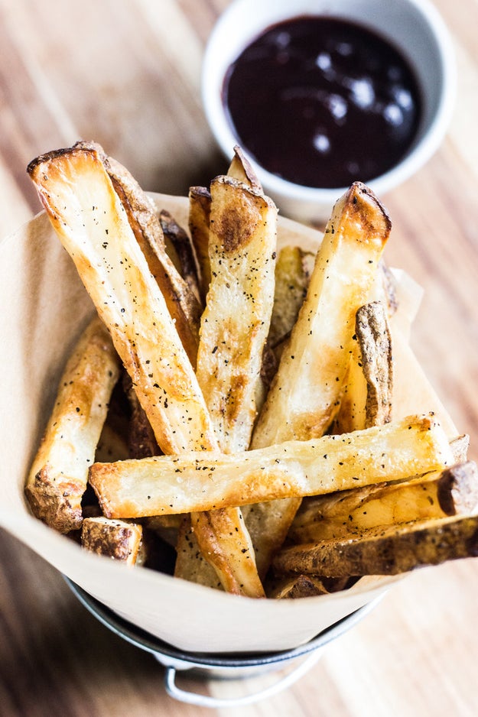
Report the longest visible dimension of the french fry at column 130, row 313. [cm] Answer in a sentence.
End to end, the french fry at column 130, row 313 spans about 10.2 centimetres.

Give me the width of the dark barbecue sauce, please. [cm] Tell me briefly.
The dark barbecue sauce measures 5.7 centimetres across.

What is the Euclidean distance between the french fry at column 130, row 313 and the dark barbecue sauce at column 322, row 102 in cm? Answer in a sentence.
In the real scene, the french fry at column 130, row 313 and the dark barbecue sauce at column 322, row 102 are separated by 10.8 centimetres, point to point.

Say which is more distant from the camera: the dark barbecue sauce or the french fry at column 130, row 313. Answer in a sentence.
Looking at the dark barbecue sauce and the french fry at column 130, row 313, the one further back is the dark barbecue sauce.

